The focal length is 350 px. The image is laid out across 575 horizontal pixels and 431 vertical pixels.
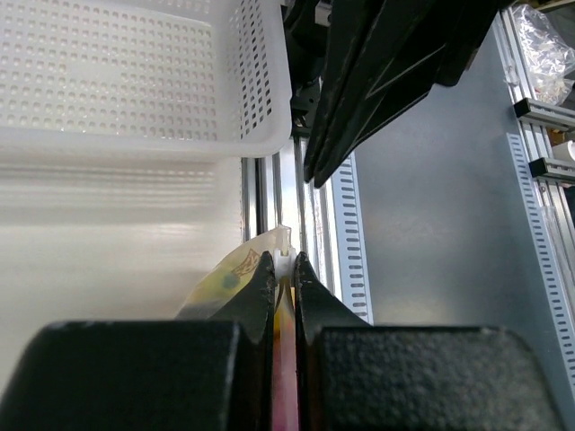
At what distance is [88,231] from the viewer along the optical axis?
329mm

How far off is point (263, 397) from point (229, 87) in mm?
413

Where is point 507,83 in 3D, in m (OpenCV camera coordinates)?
(0.432, -0.270, 0.693)

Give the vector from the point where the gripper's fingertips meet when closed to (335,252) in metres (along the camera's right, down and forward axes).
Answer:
(0.057, 0.025, 0.281)

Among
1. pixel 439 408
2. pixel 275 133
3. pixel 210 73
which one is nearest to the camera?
pixel 439 408

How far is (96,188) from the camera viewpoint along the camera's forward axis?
34.3cm

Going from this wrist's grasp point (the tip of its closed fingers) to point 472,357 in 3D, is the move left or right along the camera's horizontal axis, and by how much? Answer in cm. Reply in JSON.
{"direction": "right", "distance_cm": 1.9}

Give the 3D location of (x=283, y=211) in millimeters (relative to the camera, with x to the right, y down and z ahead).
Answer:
(-9, -8, 419)

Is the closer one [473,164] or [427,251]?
[427,251]

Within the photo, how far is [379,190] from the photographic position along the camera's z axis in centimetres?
48.5

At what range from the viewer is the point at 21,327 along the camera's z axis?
28.8cm

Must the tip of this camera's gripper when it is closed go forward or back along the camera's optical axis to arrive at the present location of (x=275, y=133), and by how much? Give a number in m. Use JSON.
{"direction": "forward", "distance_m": 0.171}

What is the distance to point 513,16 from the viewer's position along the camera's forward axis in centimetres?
78.4

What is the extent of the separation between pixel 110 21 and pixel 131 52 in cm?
4.1

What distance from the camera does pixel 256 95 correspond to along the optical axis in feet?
1.195

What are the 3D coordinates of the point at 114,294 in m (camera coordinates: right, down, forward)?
(-0.163, 0.070, 0.322)

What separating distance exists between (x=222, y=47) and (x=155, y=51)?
8.2 centimetres

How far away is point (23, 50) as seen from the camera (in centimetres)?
35.2

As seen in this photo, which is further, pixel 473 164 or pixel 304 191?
pixel 473 164

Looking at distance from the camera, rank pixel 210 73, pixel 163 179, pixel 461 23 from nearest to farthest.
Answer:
pixel 461 23, pixel 163 179, pixel 210 73

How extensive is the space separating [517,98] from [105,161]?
0.746 metres

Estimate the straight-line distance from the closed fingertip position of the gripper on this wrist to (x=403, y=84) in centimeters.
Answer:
9.7

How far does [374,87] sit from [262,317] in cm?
9.8

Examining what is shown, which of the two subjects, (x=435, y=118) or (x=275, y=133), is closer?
(x=275, y=133)

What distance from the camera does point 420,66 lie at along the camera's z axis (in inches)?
6.26

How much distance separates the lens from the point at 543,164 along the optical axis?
2.046ft

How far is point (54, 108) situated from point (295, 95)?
26.5cm
